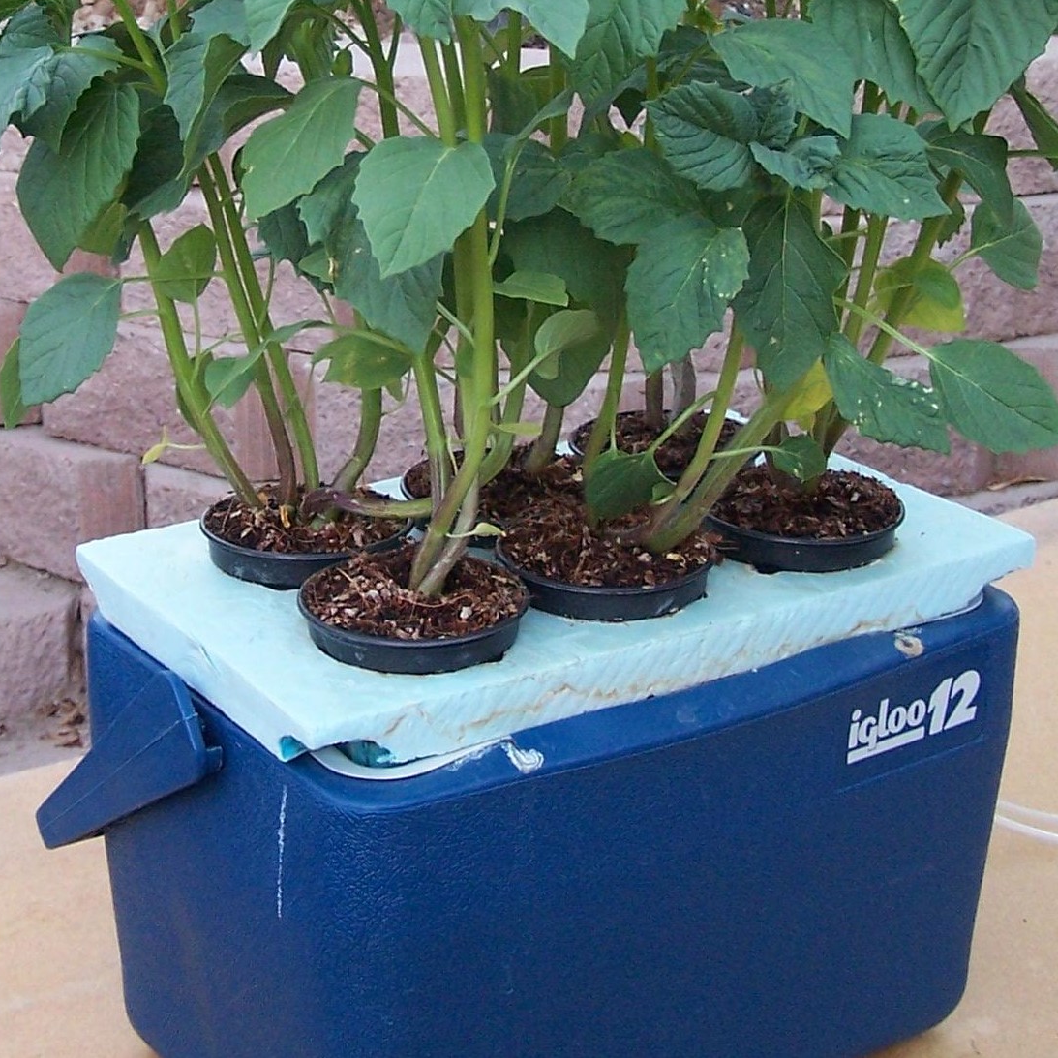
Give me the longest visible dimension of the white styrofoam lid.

Around 34.5 cm.

